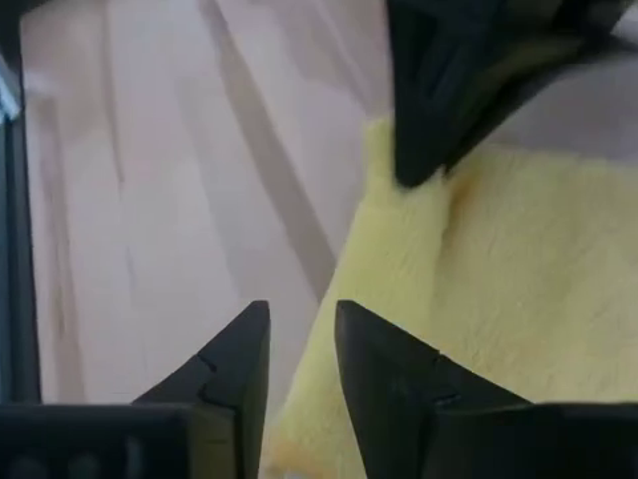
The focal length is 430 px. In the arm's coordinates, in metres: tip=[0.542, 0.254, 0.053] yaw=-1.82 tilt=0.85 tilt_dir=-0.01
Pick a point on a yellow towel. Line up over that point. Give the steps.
Yellow towel: pixel (517, 260)
Going straight down, the gripper lands at: (329, 357)
Gap right in the image: about 0.073 m
Gap up in the image: about 0.034 m
Image right, in the arm's axes = (cos(yaw), sin(yaw)) = (cos(-1.82), sin(-1.82)) = (-0.247, -0.969)
Image up, in the arm's axes = (-sin(yaw), cos(yaw)) = (0.969, -0.247)
Move = gap right * image right + gap up * image up = 0.073 * (-0.247, -0.969) + 0.034 * (0.969, -0.247) = (0.015, -0.079) m
Target = tip + move = (0.542, 0.254) + (0.015, -0.079) = (0.557, 0.175) m
Distance to move = sqrt(0.015^2 + (-0.079)^2) = 0.080 m
Lined up already (within 0.02 m)? 0.080 >= 0.02, so no
